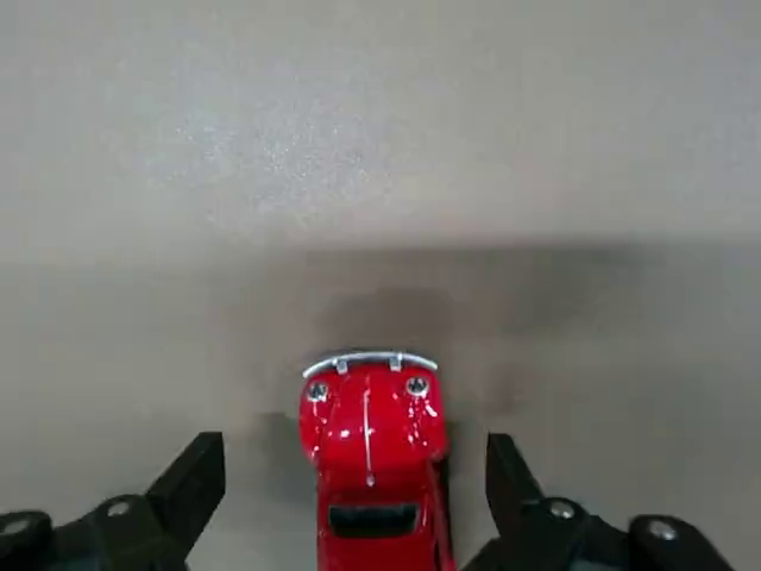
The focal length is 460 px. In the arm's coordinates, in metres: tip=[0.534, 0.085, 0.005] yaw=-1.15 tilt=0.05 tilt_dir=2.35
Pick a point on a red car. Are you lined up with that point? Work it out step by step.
Red car: at (371, 413)
Spot straight below the gripper: (358, 441)
Offset right in the picture: about 0.007 m
Offset up in the picture: about 0.018 m
Picture right, in the arm's axes = (cos(yaw), sin(yaw)) = (cos(-1.15), sin(-1.15)) = (0.408, -0.913)
Picture up, in the arm's axes = (-sin(yaw), cos(yaw)) = (0.913, 0.408)
Move = offset right * picture right + offset up * picture up = 0.007 * (0.408, -0.913) + 0.018 * (0.913, 0.408) = (0.019, 0.001) m
Target = tip + move = (0.534, 0.085) + (0.019, 0.001) = (0.553, 0.086) m
Length of the move = sqrt(0.019^2 + 0.001^2) = 0.019 m
Lined up (within 0.02 m)? 0.019 < 0.02, so yes
